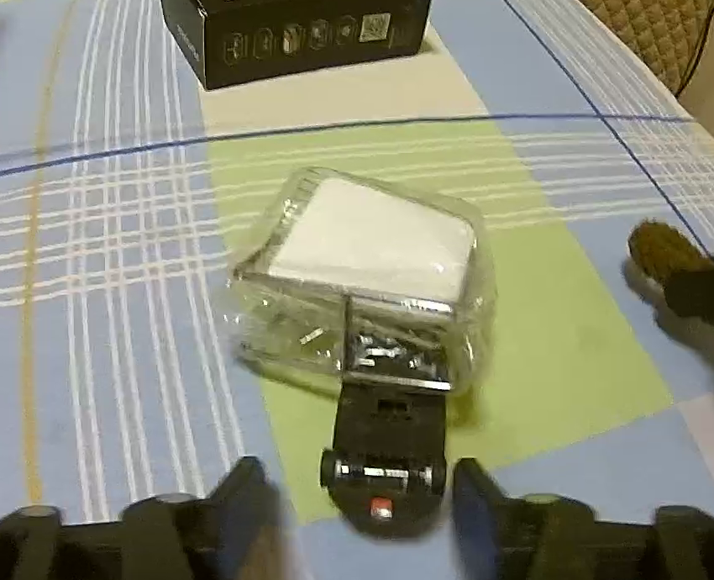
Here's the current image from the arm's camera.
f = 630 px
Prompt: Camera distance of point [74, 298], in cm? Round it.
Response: That's 21 cm.

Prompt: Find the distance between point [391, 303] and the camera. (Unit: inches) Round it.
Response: Roughly 7 in from the viewpoint.

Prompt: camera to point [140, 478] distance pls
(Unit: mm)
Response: I'd say 171 mm.

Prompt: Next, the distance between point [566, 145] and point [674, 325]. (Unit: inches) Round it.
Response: They're about 5 in apart.

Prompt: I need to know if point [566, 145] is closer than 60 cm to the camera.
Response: yep

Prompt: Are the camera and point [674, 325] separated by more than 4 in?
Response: yep

